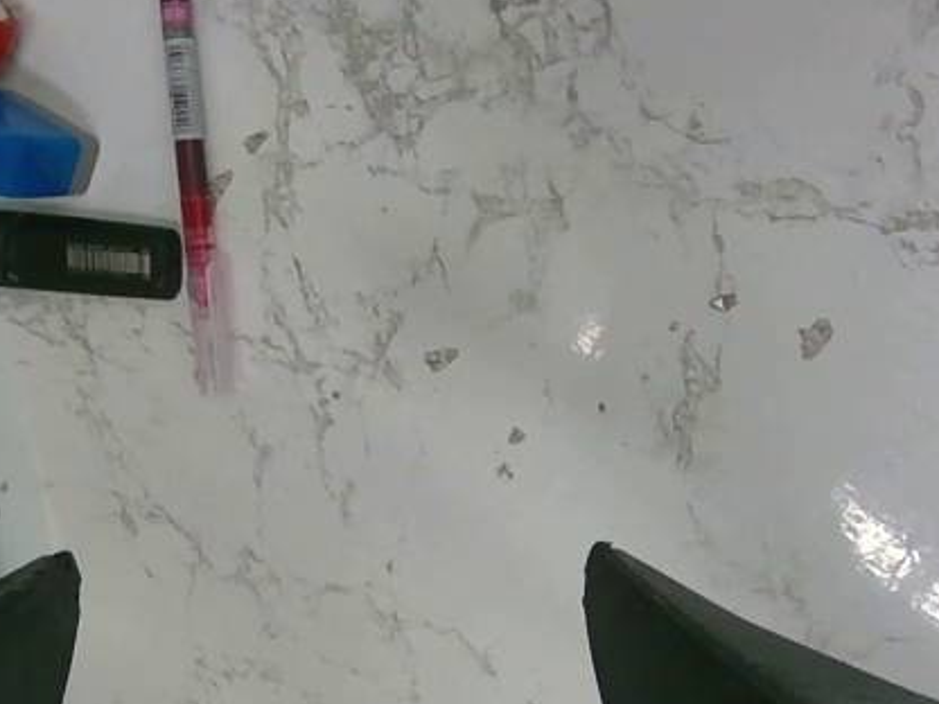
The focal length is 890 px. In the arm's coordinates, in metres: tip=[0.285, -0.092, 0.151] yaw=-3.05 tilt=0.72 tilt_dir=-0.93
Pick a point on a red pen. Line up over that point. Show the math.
Red pen: at (183, 138)
Going straight down, the gripper lands at: (523, 397)
Error right in the image ≈ -0.107 m
Error up in the image ≈ 0.078 m
Image right, in the arm's axes = (cos(yaw), sin(yaw)) = (cos(-3.05), sin(-3.05)) = (-0.996, -0.091)
Image up, in the arm's axes = (-sin(yaw), cos(yaw)) = (0.091, -0.996)
Move = error right × image right + error up × image up = -0.107 × (-0.996, -0.091) + 0.078 × (0.091, -0.996) = (0.114, -0.068) m
New position = tip + move = (0.285, -0.092) + (0.114, -0.068) = (0.399, -0.160) m
Distance to move = √(0.114² + (-0.068)²) = 0.133 m
Lined up before the move (within 0.02 m)? 0.133 ≥ 0.02, so no
